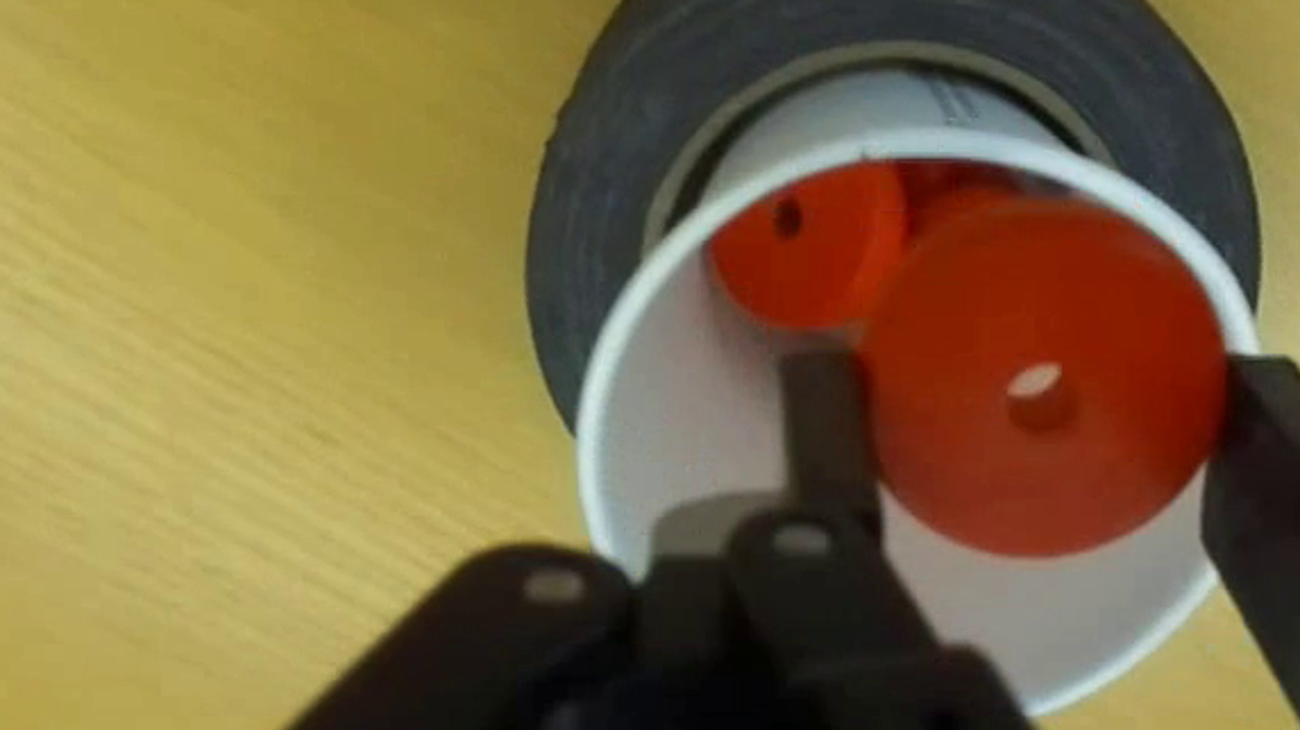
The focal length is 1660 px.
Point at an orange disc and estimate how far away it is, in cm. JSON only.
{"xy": [1042, 347], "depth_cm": 16.5}
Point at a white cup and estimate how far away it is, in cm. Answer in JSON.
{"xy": [679, 422], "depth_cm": 24.7}
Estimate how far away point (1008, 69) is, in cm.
25.9
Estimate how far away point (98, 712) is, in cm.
36.8
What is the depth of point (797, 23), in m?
0.258
